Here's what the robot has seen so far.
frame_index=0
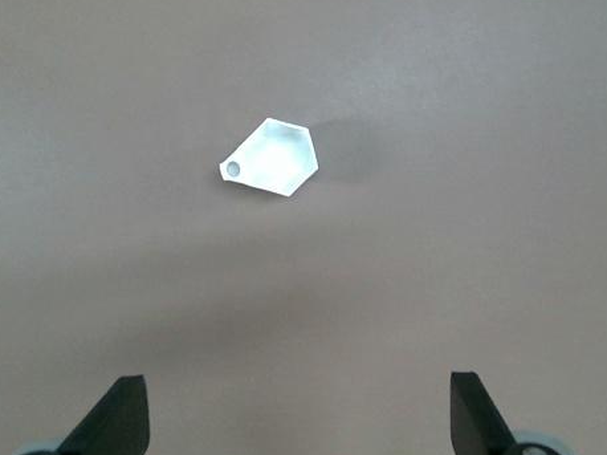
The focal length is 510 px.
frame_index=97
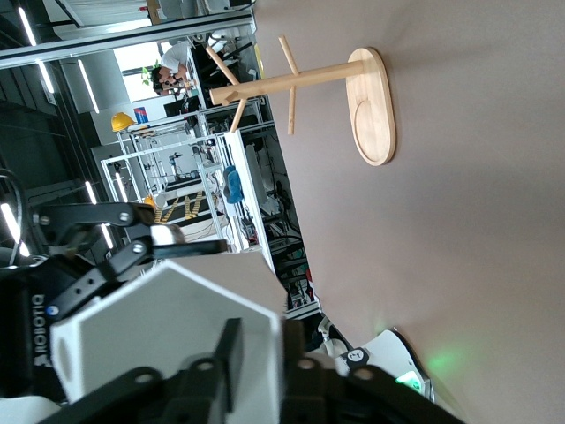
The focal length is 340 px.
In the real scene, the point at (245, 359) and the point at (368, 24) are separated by 0.625 m, point to point.
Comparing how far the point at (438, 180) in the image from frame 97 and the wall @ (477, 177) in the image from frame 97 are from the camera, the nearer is the wall @ (477, 177) in the image from frame 97.
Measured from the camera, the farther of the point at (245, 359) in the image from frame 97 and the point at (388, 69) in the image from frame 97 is the point at (388, 69) in the image from frame 97.
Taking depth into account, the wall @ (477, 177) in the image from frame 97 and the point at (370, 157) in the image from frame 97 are 0.261 m apart.
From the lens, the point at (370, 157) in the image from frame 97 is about 0.704 m away.
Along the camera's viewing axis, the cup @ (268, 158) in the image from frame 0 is 0.581 m out.
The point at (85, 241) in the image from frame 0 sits 0.687 m from the camera.
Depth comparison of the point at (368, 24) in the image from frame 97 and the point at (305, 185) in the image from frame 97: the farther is the point at (305, 185) in the image from frame 97.
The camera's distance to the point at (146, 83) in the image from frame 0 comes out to 0.648 m.
